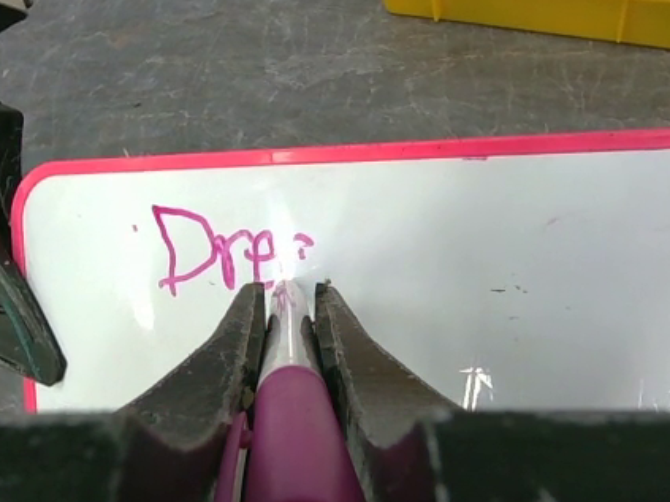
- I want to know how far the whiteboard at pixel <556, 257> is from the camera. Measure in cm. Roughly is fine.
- 18 centimeters
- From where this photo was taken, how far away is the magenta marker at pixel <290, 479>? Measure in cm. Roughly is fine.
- 7 centimeters
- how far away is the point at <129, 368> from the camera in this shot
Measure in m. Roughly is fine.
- 0.24 meters
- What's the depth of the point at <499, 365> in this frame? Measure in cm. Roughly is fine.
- 19 centimeters
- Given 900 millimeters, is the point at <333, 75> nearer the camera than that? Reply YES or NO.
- YES
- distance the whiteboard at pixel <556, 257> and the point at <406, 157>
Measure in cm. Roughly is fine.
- 5 centimeters
